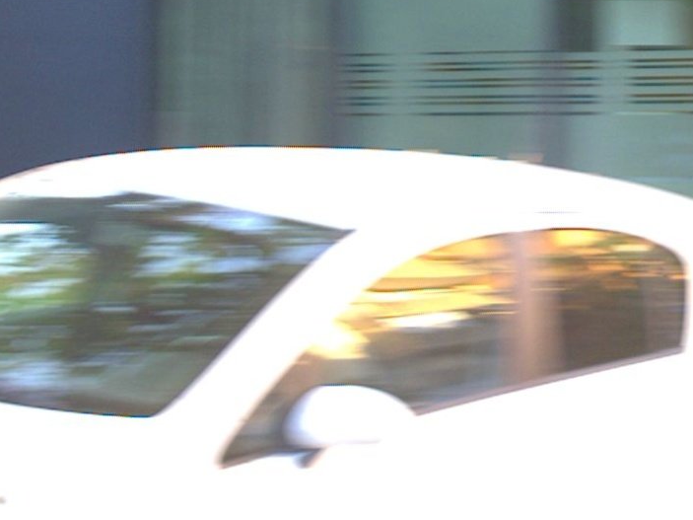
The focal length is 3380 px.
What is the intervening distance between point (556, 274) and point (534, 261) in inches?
2.5

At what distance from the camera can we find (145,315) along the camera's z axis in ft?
30.4

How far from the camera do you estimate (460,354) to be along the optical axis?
8.50 m

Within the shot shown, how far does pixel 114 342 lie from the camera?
29.9ft

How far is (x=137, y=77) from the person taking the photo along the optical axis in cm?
2439

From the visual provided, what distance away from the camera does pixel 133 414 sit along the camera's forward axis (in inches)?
299

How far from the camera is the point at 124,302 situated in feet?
30.2

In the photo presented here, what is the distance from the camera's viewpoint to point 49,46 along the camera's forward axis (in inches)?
982

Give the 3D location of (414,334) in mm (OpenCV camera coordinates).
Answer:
(173, 189, 8641)

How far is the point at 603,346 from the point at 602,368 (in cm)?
6

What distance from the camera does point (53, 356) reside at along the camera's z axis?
27.8 feet

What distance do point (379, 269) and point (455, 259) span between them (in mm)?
292

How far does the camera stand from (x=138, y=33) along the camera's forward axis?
80.2 ft

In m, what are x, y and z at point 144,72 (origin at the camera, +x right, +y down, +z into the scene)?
(-1.46, -1.34, 24.35)

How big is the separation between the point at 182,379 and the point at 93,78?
17026 mm

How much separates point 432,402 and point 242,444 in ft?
3.00

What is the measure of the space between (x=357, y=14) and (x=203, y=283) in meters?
19.0

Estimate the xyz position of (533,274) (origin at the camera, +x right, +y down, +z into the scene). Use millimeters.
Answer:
(472, 36, 8507)
